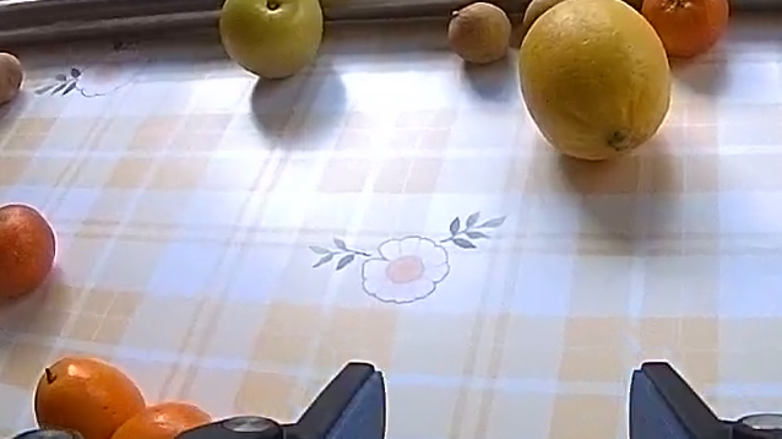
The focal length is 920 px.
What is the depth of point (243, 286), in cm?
32.4
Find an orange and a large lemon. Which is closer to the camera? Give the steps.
Orange: pixel (81, 396), depth ≈ 25.4 cm
Large lemon: pixel (592, 59), depth ≈ 31.1 cm
Comparison: 25.4 < 31.1
Answer: orange
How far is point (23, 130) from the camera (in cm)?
42.0
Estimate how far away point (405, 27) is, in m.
0.43
